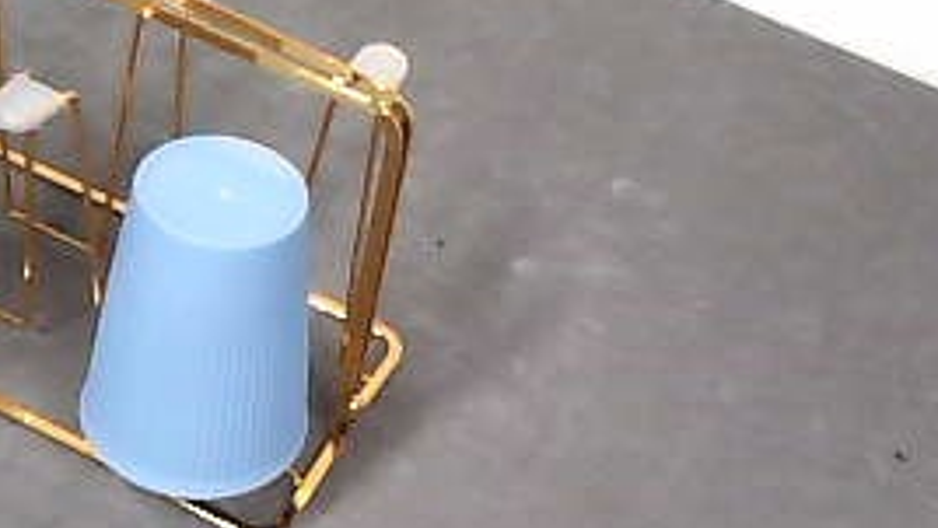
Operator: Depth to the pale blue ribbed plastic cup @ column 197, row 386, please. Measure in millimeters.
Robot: 512
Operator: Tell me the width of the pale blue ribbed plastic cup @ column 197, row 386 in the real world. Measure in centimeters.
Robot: 6.6
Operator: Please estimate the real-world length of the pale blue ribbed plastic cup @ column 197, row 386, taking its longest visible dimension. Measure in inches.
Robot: 4.9
